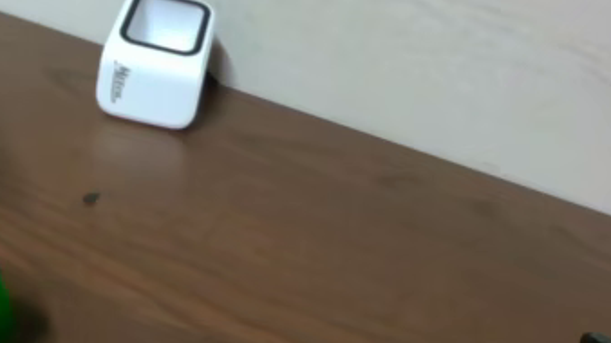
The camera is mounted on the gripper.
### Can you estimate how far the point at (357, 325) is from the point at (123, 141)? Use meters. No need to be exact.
Approximately 0.24 metres

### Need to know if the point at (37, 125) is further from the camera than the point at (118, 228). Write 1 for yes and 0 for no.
1

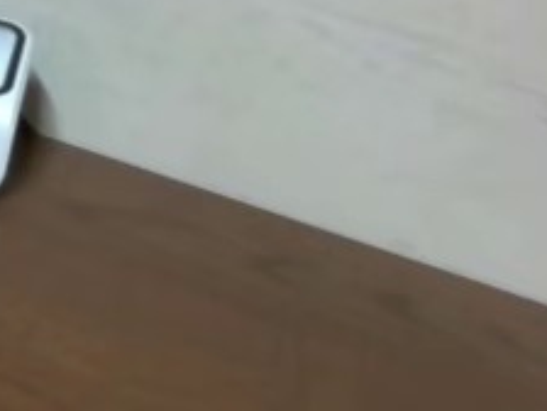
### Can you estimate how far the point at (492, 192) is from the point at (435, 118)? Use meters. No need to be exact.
Approximately 0.07 metres

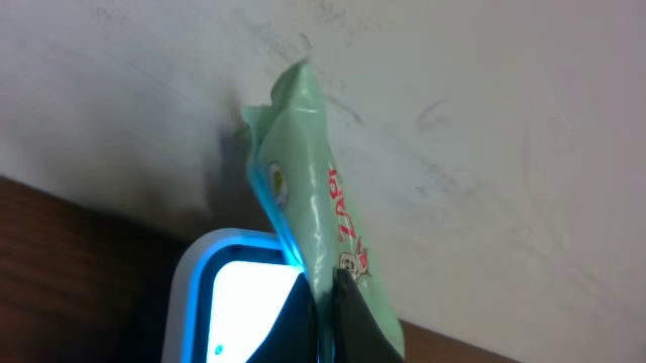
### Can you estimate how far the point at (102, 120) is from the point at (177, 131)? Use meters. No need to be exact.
Approximately 0.03 metres

